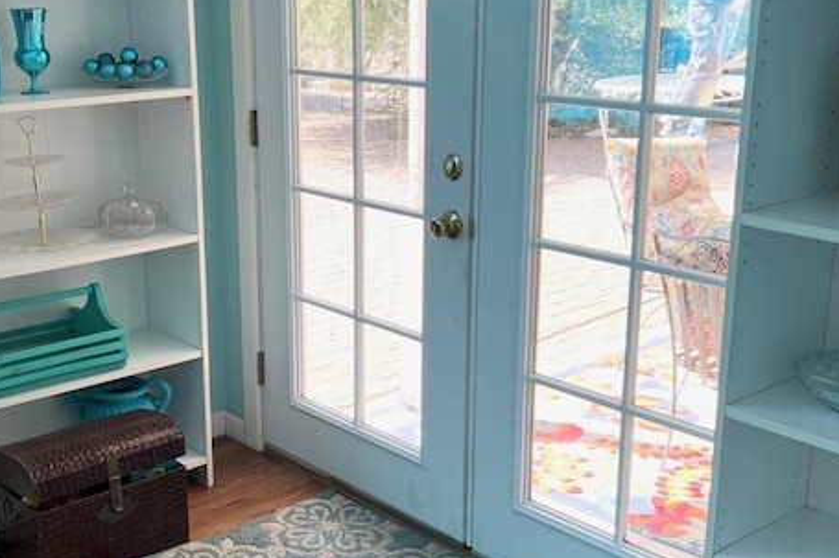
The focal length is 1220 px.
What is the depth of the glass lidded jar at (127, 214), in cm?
329.5
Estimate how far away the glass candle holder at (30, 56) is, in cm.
302.5
